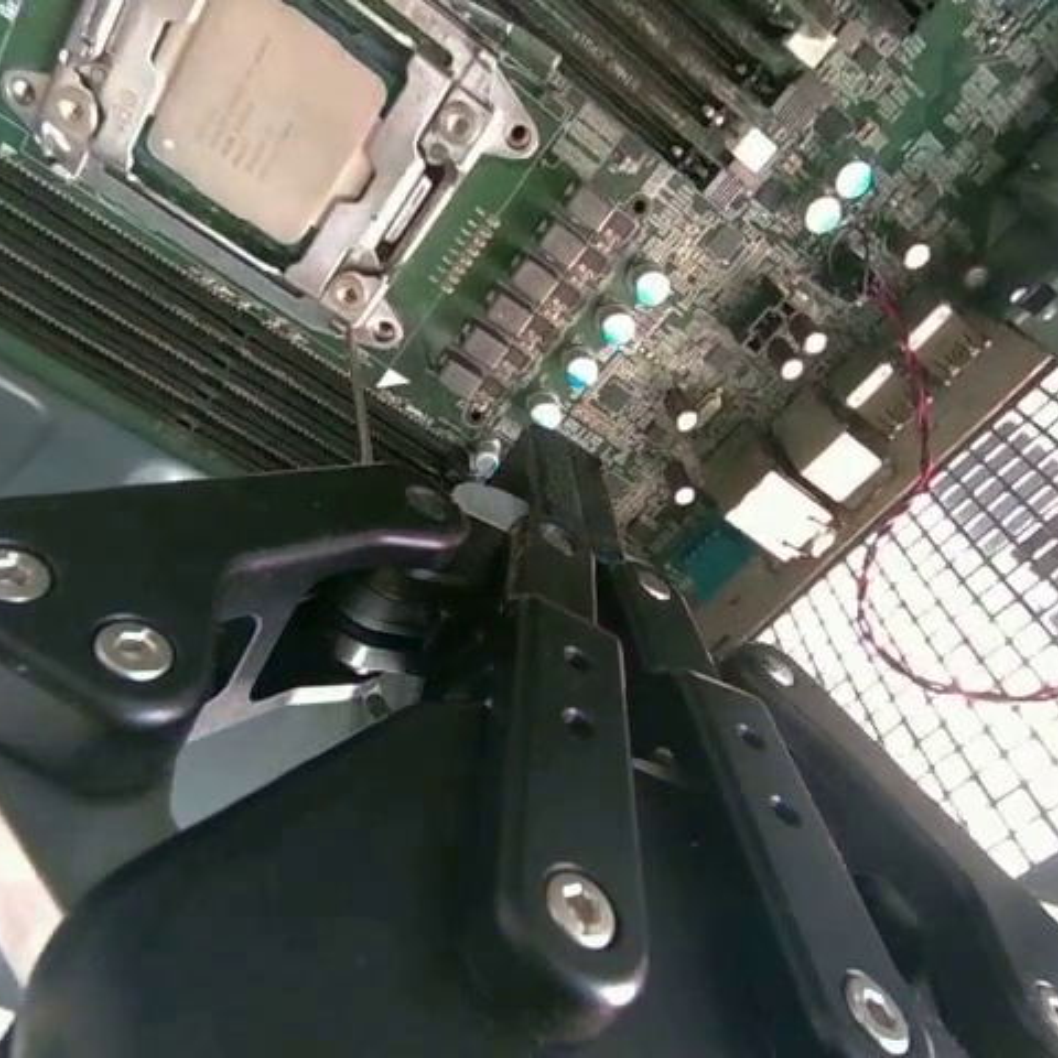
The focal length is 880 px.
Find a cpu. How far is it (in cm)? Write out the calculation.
Pixel: (263, 113)
Endpoints: (181, 62), (365, 175)
Size in the image = √((365 - 181)² + (175 - 62)²) = 216 px
Physical size ≈ 4.4 cm
Distance from the camera = focal length × physical size / size in the image = 880 × 4.4 / 216 = 17.9 cm
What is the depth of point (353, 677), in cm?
10.9
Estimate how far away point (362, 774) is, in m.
0.07
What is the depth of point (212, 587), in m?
0.08
